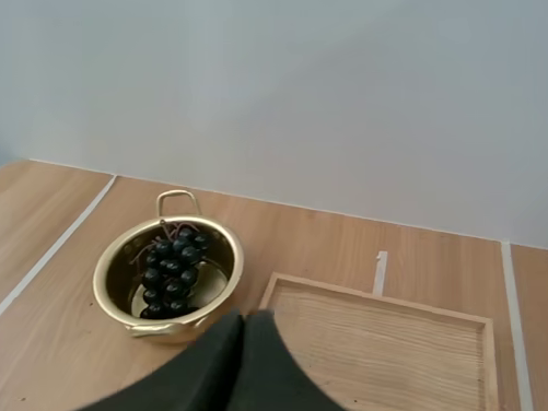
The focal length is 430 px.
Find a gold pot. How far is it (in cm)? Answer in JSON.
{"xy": [118, 289], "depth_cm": 49.8}
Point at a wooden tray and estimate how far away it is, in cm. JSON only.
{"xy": [407, 365], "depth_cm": 45.4}
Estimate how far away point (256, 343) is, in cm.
9.6
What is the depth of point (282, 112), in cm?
54.3
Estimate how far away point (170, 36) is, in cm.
50.9
